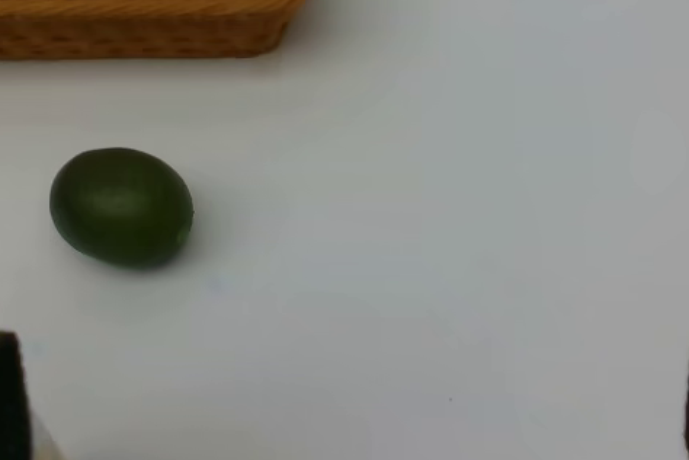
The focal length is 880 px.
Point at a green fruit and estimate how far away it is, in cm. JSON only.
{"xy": [119, 203], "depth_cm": 42.7}
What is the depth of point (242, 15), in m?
0.511
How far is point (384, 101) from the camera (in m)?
0.540
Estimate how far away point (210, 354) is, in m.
0.425
